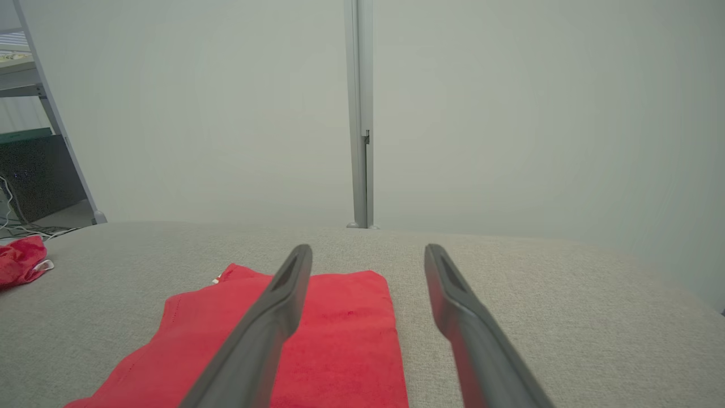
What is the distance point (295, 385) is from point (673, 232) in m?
0.971

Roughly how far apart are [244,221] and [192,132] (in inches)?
11.96

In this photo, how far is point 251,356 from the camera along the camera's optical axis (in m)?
0.064

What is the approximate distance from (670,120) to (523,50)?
366 mm

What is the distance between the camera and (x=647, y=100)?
22.50 inches

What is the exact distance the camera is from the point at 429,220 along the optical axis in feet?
2.593

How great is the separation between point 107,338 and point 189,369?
137 mm

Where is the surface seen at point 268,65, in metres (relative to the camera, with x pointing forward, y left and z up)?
(0.706, 0.242, 0.413)

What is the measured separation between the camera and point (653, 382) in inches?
8.22

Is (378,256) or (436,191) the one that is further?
(436,191)

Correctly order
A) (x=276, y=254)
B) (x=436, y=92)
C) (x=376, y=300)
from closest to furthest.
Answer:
(x=376, y=300) < (x=276, y=254) < (x=436, y=92)

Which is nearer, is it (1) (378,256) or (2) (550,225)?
(1) (378,256)

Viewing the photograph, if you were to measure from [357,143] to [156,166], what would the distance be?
67.2 cm

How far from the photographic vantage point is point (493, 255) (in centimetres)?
40.0

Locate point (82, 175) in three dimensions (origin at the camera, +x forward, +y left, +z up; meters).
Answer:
(0.950, 0.992, 0.179)

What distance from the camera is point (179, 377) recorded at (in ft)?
0.640

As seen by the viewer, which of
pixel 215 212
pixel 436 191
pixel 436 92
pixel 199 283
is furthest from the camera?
pixel 215 212

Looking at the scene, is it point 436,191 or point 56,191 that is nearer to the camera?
point 436,191

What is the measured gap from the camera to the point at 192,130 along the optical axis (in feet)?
2.675

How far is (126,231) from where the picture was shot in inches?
20.25

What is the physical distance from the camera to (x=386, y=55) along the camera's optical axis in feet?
2.102

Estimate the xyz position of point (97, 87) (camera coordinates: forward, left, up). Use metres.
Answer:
(0.808, 0.806, 0.423)

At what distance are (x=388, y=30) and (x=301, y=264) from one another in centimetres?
69.9
